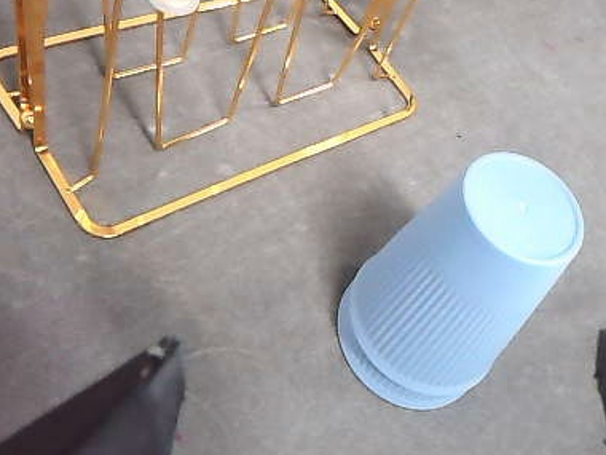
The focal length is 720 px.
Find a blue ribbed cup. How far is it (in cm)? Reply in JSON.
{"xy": [434, 307], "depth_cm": 31.4}
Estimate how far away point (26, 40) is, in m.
0.319
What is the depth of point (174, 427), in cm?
11.9
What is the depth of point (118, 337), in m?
0.337
